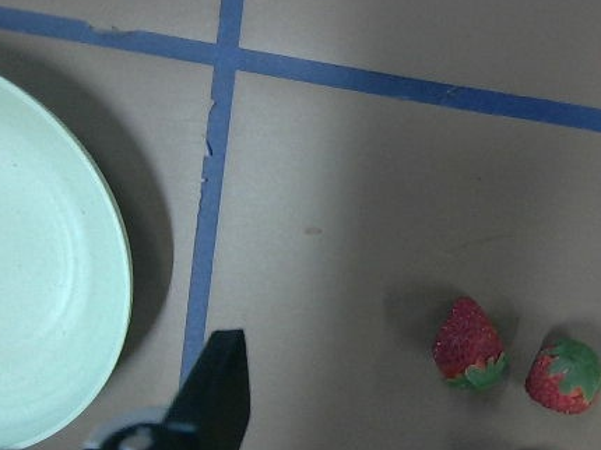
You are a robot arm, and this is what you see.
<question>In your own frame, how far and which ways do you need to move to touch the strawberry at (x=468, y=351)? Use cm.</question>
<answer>1.9 cm to the right; 5.4 cm down; 11.2 cm forward</answer>
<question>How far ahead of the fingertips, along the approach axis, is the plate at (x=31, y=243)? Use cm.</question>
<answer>14.1 cm</answer>
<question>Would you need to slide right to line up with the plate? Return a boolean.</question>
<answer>False</answer>
